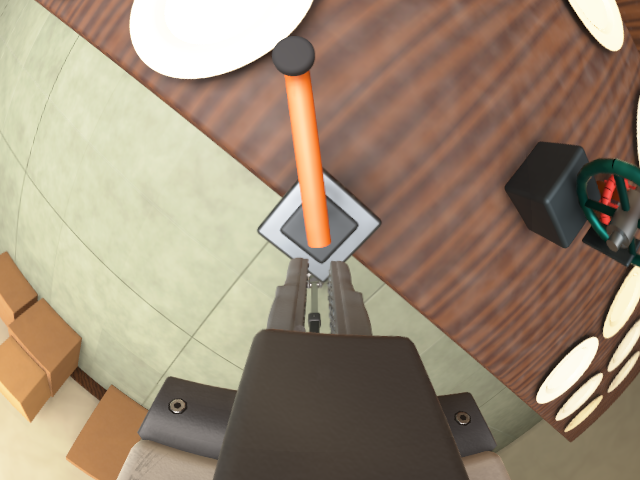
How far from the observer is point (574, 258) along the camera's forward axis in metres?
0.370

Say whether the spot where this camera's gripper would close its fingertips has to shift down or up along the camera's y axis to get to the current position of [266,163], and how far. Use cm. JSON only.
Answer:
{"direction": "up", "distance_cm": 11.3}

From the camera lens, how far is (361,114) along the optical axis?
0.297 metres

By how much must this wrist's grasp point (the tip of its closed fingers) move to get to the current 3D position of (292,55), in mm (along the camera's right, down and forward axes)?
(-18, -144, -15)

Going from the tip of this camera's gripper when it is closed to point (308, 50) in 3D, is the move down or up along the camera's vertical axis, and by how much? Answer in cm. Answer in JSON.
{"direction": "up", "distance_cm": 14.8}

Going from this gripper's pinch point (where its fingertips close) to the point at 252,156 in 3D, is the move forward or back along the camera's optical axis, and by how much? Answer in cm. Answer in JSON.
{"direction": "forward", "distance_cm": 14.5}

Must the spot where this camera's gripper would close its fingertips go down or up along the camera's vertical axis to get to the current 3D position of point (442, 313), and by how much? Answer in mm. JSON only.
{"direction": "down", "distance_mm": 99}

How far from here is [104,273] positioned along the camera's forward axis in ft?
4.063

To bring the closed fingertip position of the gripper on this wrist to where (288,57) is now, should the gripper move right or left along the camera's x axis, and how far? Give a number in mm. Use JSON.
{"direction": "left", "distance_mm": 20}

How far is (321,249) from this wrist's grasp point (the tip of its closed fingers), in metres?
0.113

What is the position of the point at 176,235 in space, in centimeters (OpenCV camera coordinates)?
(-68.4, -2.1, 116.5)

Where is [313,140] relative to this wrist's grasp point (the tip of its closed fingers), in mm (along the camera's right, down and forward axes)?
(-4, -95, 27)

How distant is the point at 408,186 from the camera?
327 mm

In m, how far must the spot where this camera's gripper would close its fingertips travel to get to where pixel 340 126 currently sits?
0.207

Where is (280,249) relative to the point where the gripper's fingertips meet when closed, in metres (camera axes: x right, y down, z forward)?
(-0.041, -0.010, 0.115)

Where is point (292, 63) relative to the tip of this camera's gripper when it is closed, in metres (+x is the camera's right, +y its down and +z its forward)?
(-0.018, -0.139, -0.013)

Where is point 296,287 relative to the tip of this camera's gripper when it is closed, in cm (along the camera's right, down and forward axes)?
(-1.0, 0.3, -4.1)

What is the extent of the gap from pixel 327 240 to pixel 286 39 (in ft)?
0.523
